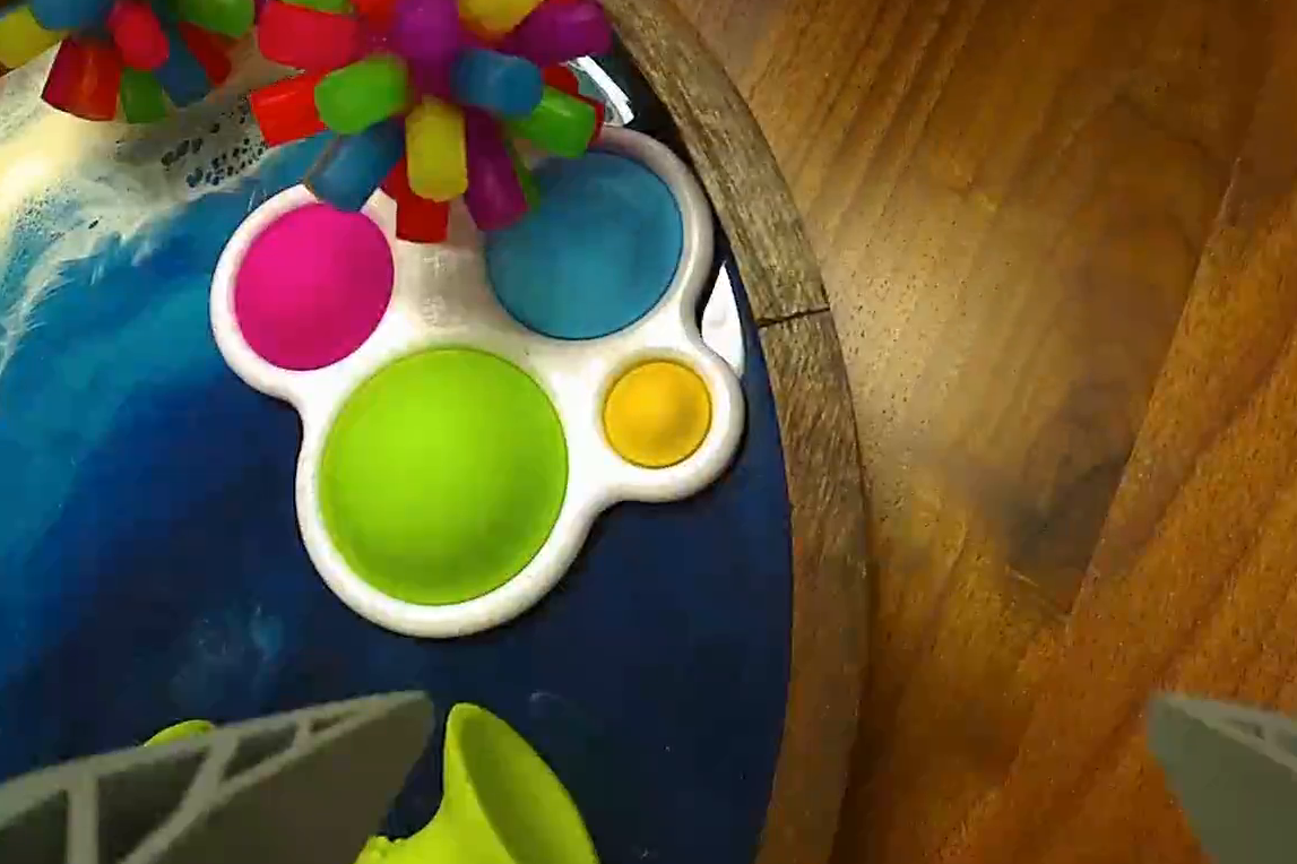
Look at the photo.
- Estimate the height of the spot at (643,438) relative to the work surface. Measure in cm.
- About 2.0 cm.
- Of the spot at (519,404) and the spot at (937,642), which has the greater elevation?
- The spot at (519,404).
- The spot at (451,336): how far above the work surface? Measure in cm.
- About 2.0 cm.
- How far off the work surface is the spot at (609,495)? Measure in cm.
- About 1.9 cm.
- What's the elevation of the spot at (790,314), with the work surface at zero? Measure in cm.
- About 4.9 cm.
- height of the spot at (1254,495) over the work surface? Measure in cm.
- About 0.0 cm.
